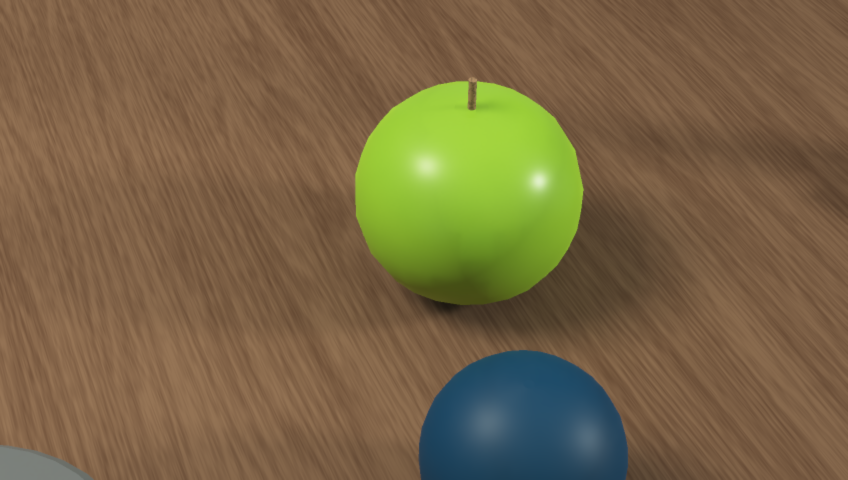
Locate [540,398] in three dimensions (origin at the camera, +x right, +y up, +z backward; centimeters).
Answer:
(2.9, -3.9, -32.4)

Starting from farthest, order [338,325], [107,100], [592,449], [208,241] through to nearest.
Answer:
[107,100]
[208,241]
[338,325]
[592,449]

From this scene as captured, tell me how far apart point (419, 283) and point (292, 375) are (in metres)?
0.048

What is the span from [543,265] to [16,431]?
6.43 inches

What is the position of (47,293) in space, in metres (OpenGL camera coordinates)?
(-0.122, -0.017, -0.428)

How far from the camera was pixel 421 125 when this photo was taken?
392 millimetres

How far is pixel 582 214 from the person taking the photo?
0.460 m

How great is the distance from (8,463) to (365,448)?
151 millimetres

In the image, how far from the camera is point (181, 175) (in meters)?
0.474

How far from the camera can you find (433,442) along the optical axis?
0.332 meters

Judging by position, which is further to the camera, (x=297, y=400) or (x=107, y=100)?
(x=107, y=100)

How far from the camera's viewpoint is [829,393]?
399 millimetres

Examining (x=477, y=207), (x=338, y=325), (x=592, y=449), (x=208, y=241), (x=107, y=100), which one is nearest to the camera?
(x=592, y=449)

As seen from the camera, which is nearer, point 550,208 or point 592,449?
point 592,449

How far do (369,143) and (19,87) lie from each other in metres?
0.180

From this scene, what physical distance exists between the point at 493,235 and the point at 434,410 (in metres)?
0.066

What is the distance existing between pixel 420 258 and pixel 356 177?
0.038 m

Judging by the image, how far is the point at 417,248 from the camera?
38.9cm

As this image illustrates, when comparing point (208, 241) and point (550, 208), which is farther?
point (208, 241)

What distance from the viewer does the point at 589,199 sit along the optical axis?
466 mm

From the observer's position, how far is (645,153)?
0.486 m

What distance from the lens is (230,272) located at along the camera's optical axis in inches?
17.18

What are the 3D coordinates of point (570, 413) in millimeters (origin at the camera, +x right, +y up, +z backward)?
(36, -43, -324)
